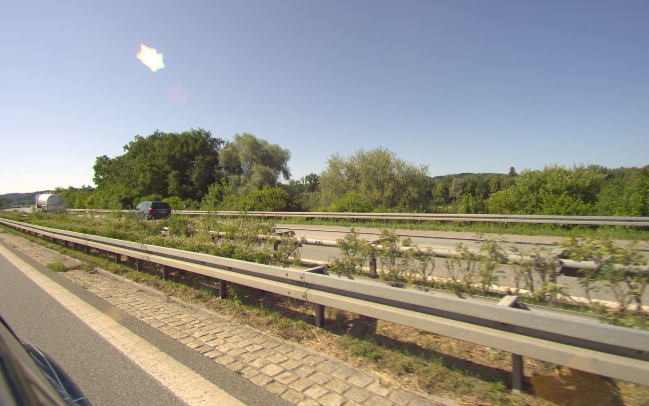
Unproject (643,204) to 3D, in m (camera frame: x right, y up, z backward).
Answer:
(13.07, -0.09, -13.62)

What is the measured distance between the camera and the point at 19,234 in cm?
1830

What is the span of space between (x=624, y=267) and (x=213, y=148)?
6480 cm

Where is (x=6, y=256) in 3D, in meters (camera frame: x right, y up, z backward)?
(-9.92, -1.69, -10.69)

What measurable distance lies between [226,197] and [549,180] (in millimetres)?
30333

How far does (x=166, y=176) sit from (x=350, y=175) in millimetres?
37615

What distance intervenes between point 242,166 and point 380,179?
29910mm

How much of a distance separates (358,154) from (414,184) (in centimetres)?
665

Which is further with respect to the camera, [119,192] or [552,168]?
[119,192]

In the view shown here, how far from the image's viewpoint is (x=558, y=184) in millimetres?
19045

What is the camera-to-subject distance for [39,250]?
12.4 metres

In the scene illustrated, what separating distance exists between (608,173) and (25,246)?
29815mm

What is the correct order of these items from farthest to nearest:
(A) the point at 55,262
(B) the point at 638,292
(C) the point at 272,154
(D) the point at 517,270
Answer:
1. (C) the point at 272,154
2. (A) the point at 55,262
3. (D) the point at 517,270
4. (B) the point at 638,292

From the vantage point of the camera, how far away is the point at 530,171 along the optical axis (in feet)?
67.6

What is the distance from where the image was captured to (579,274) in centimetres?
282

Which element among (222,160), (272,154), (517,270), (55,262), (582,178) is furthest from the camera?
(272,154)

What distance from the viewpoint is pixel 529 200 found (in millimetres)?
20296

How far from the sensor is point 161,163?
58.6 m

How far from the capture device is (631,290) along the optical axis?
8.52ft

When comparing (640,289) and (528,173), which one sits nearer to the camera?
(640,289)

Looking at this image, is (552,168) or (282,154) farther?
(282,154)

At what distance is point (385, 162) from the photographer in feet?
114

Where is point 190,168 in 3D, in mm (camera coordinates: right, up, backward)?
(-21619, 5416, -56614)
